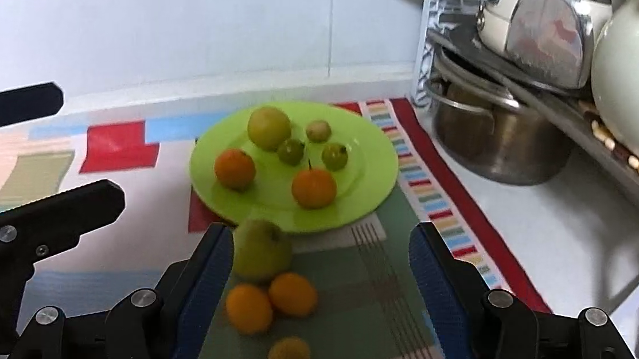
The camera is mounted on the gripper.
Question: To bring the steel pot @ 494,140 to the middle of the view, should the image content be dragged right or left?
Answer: left

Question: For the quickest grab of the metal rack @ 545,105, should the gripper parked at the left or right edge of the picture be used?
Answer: right

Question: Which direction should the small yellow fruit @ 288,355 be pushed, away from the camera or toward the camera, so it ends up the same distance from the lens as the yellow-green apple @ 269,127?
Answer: away from the camera

